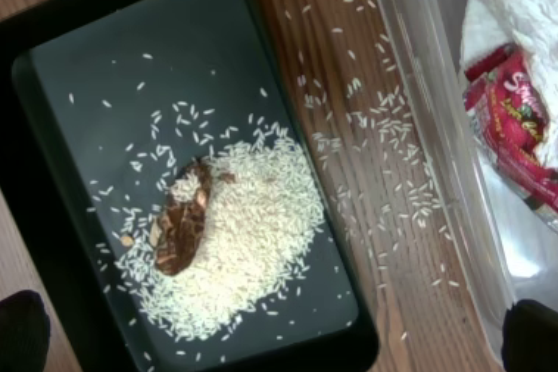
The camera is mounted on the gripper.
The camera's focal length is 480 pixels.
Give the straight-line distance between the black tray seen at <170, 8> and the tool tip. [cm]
The distance from the fingertips to the black tray is 24.4 centimeters.

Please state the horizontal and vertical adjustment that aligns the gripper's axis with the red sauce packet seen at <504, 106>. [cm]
The in-plane displacement from the gripper axis to the red sauce packet seen at <504, 106> amounts to 12.4 centimeters to the right and 2.1 centimeters down.

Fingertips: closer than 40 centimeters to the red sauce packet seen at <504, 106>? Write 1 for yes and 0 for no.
1

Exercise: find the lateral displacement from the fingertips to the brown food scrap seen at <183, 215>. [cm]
The lateral move that lines the hand up with the brown food scrap seen at <183, 215> is 5.9 centimeters to the left.

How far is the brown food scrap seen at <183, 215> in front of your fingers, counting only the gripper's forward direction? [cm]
The fingertips would draw level with the brown food scrap seen at <183, 215> after a forward move of 17.7 centimeters.

